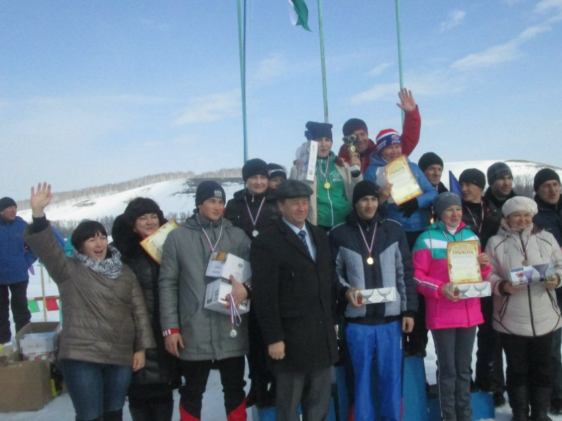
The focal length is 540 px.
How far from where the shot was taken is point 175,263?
4099 millimetres

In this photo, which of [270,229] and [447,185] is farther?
[447,185]

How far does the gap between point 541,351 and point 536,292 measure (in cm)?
51

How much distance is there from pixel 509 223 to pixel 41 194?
3751 mm

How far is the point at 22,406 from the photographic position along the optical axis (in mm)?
6028

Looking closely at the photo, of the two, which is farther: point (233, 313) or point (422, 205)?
point (422, 205)

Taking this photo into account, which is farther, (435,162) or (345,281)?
(435,162)

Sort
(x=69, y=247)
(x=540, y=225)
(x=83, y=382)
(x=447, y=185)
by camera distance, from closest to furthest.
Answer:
(x=83, y=382) < (x=540, y=225) < (x=447, y=185) < (x=69, y=247)

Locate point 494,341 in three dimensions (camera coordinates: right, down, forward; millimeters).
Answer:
(2024, 1243, 4994)

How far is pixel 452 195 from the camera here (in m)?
4.47

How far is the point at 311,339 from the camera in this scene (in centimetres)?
396

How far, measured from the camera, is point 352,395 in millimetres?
4498

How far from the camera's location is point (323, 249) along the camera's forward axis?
4130mm

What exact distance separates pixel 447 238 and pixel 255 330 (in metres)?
1.77

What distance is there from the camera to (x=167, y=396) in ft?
14.6

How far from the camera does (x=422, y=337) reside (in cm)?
481

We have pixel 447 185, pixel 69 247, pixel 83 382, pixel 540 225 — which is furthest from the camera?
pixel 69 247

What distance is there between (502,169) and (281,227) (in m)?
2.39

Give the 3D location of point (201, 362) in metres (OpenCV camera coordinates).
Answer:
(-0.58, 1.13, 4.08)

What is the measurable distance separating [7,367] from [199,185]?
341cm

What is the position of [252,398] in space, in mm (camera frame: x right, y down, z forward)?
(-259, 1738, 5050)

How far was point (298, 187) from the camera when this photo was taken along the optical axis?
160 inches

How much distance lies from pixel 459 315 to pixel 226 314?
1893mm
